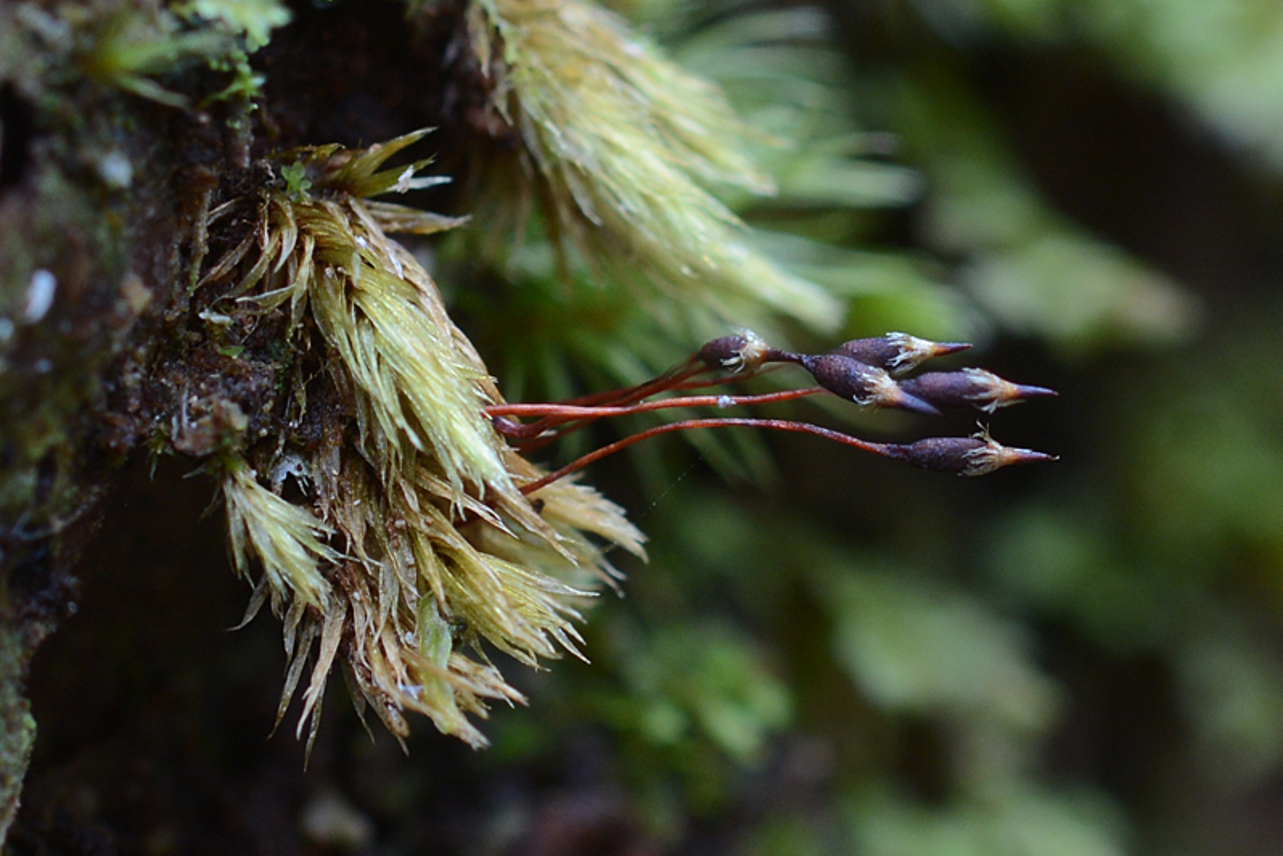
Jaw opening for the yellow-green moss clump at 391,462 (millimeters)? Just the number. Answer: 7
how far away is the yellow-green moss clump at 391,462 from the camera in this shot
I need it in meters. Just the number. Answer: 0.027
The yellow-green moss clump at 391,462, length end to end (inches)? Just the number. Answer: 0.6
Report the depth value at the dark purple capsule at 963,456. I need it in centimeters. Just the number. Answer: 2.6
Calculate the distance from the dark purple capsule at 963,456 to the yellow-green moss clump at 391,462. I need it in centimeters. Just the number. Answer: 1.3
